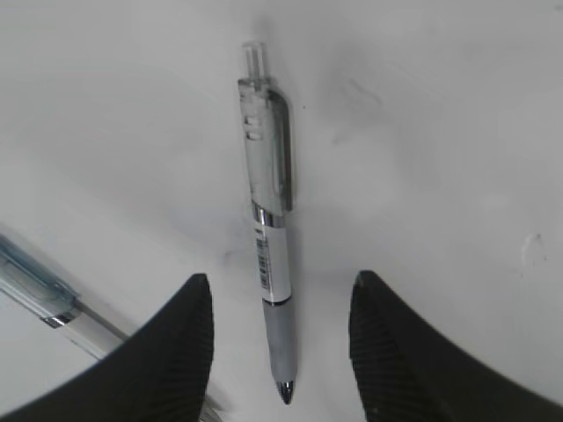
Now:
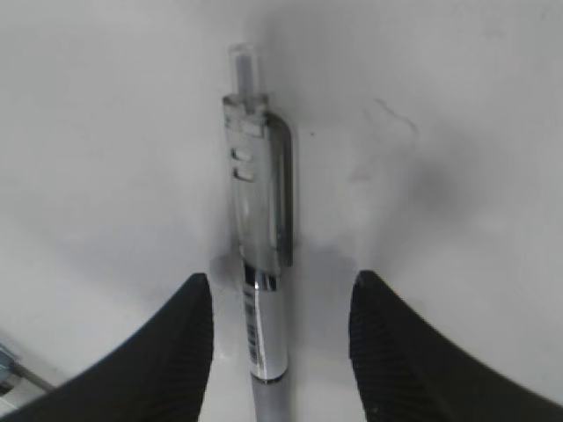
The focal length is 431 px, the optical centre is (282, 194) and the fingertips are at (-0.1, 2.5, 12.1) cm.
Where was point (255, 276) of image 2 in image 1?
[263, 216]
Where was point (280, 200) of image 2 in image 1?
[281, 156]
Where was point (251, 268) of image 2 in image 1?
[260, 210]
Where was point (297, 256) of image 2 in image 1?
[297, 202]
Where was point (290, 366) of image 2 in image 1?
[294, 290]
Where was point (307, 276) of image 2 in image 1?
[305, 220]
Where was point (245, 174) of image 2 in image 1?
[255, 135]
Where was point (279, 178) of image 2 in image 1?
[280, 141]
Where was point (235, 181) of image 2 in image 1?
[248, 141]
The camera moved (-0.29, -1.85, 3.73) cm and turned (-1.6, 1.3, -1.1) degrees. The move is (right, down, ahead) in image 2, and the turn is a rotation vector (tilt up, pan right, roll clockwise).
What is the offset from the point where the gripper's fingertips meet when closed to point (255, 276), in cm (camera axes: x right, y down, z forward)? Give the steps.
Match in image 1: (263, 216)
Lens distortion: small
Corrected for the turn = (263, 216) rotated by (1.6, -1.3, 1.1) degrees = (253, 204)
Parallax in y = 204 - 276 = -72 px
Pixels from centre = 204 - 194 = 10 px
Depth = (focal length * move down - pixels from centre * move ahead) / parallax = (431 * (-1.85) - 10 * 3.73) / (-72) = (-797.35 - 37.3) / (-72) = -834.65 / (-72) = 11.6 cm
Right of the camera = (x - centre x) * depth / focal length = (255 - 282) * 11.6 / 431 = -0.7 cm
Down from the camera = (y - centre y) * depth / focal length = (276 - 194) * 11.6 / 431 = 2.2 cm
From the fingertips = (right, down, depth) - fingertips = (-0.7, 2.2, 11.6) - (-0.1, 2.5, 12.1) = (-0.6, -0.3, -0.5) cm
Between the fingers? yes
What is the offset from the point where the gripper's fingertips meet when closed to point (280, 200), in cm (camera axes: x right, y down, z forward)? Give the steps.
Match in image 1: (281, 156)
Lens distortion: small
Corrected for the turn = (281, 156) rotated by (1.6, -1.3, 1.1) degrees = (272, 144)
Parallax in y = 144 - 200 = -56 px
Pixels from centre = 144 - 194 = -50 px
Depth = (focal length * move down - pixels from centre * move ahead) / parallax = (431 * (-1.85) - (-50) * 3.73) / (-56) = (-797.35 - (-186.5)) / (-56) = -610.85 / (-56) = 10.9 cm
Right of the camera = (x - centre x) * depth / focal length = (280 - 282) * 10.9 / 431 = -0.1 cm
Down from the camera = (y - centre y) * depth / focal length = (200 - 194) * 10.9 / 431 = 0.2 cm
From the fingertips = (right, down, depth) - fingertips = (-0.1, 0.2, 10.9) - (-0.1, 2.5, 12.1) = (0.0, -2.3, -1.2) cm
Between the fingers? no
